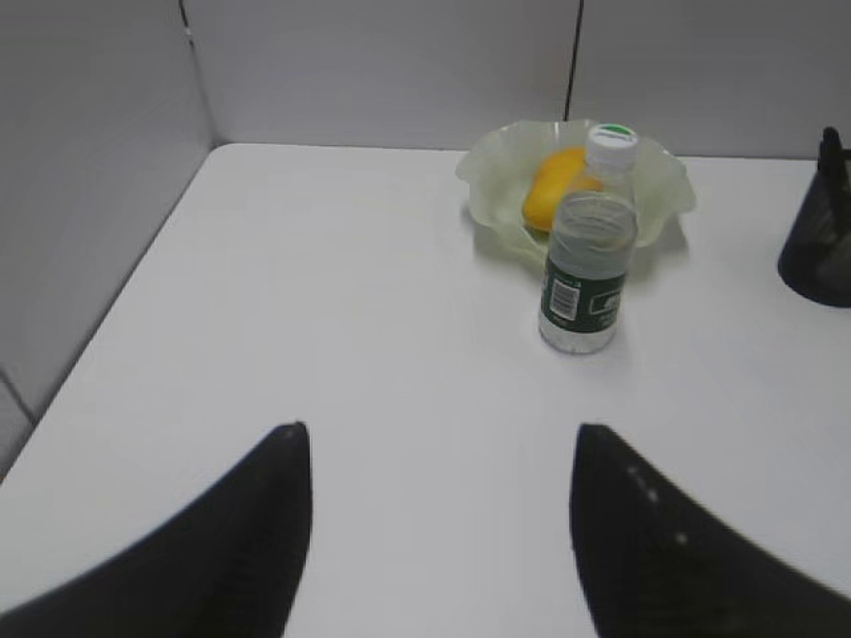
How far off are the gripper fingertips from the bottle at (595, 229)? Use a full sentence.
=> The Euclidean distance from the gripper fingertips to the bottle at (595, 229) is 13.4 inches.
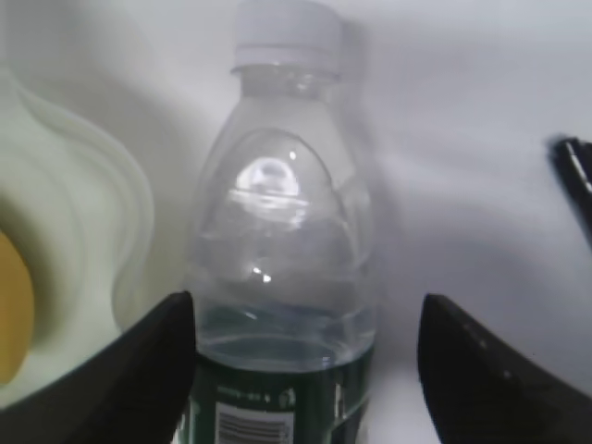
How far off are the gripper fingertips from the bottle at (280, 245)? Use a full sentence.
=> The Euclidean distance from the gripper fingertips to the bottle at (280, 245) is 1.6 inches.
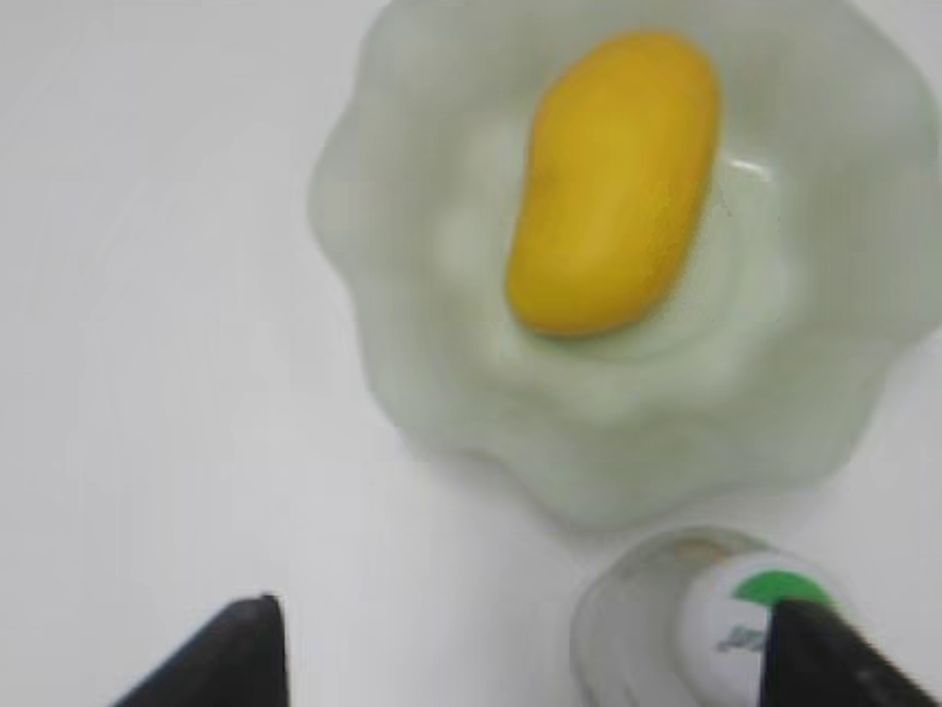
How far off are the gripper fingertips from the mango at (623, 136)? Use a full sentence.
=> The Euclidean distance from the gripper fingertips to the mango at (623, 136) is 10.2 inches.
